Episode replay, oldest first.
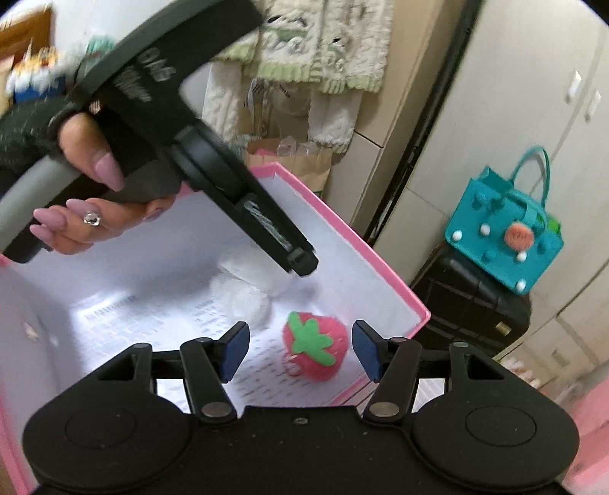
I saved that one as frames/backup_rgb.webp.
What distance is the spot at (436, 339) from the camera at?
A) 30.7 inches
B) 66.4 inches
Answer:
A
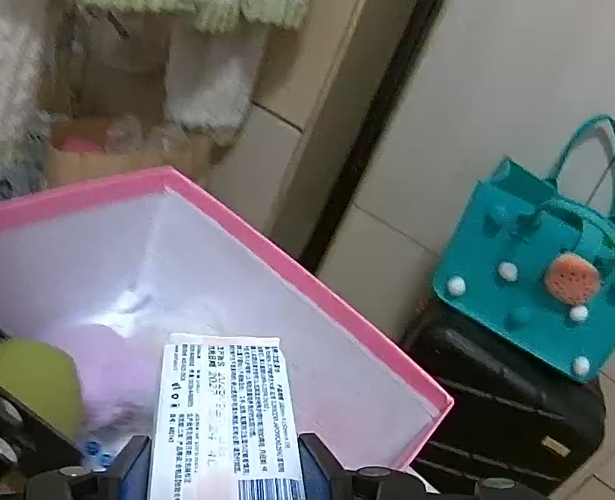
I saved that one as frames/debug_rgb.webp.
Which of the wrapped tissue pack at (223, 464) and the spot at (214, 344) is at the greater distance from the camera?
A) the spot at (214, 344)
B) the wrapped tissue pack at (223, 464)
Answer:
A
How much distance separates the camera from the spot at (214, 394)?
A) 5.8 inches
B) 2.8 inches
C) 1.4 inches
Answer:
A
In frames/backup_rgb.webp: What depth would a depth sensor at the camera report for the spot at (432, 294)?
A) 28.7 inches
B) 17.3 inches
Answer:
A
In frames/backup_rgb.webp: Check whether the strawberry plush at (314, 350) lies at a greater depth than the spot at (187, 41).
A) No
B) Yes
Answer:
B
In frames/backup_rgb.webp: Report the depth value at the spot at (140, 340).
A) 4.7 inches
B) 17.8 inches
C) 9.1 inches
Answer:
C
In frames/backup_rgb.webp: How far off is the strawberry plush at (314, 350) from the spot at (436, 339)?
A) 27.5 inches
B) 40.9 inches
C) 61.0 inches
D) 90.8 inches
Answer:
A
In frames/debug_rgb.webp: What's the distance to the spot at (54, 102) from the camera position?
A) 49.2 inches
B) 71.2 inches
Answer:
A
